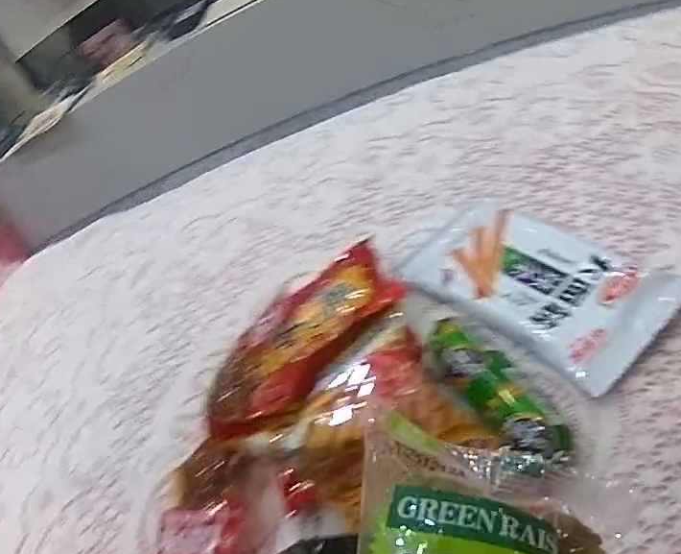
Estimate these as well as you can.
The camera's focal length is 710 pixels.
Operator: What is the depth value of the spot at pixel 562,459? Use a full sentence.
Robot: The distance from the camera to the spot at pixel 562,459 is 22.6 centimetres.
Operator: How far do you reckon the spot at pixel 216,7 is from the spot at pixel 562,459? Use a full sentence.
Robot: The 3D distance between the spot at pixel 216,7 and the spot at pixel 562,459 comes to 160.0 centimetres.
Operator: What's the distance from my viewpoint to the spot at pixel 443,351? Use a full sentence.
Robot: Looking through the camera, the spot at pixel 443,351 is about 27.5 centimetres away.
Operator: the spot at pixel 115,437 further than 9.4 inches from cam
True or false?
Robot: True.
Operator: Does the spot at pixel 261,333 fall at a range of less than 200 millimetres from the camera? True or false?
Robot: False.
